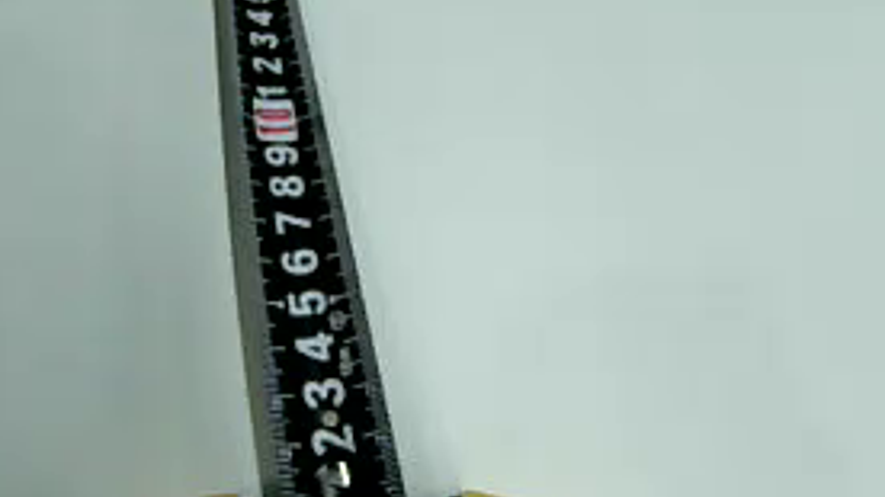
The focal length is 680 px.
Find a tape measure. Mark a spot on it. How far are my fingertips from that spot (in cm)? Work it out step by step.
Where the fingertips would meet: pixel (366, 472), depth ≈ 12.5 cm
Tape measure: pixel (315, 386), depth ≈ 13.3 cm
Ahead = object depth - fingertip depth = 13.3 - 12.5 = 0.8 cm
Right of the fingertips ≈ -1.0 cm
Down from the fingertips ≈ -1.6 cm
Total distance = √(ahead² + right² + down²) = √(0.8² + (-1.0)² + (-1.6)²) = 2.0 cm
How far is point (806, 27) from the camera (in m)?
0.196
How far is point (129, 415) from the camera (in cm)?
13.4
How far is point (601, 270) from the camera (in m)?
0.151
